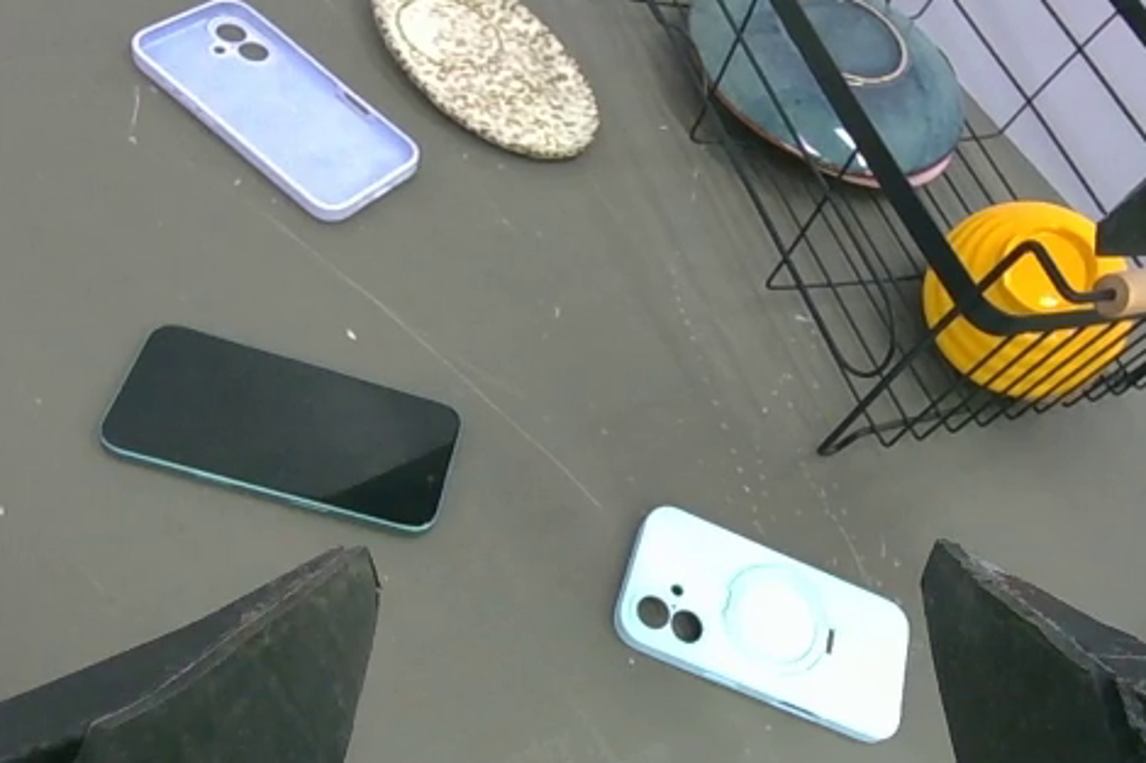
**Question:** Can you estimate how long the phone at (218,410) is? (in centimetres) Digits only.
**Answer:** 14.6

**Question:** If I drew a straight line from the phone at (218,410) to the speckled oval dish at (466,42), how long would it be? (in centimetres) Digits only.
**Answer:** 30.9

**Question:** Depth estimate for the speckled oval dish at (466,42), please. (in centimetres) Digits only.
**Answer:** 60.0

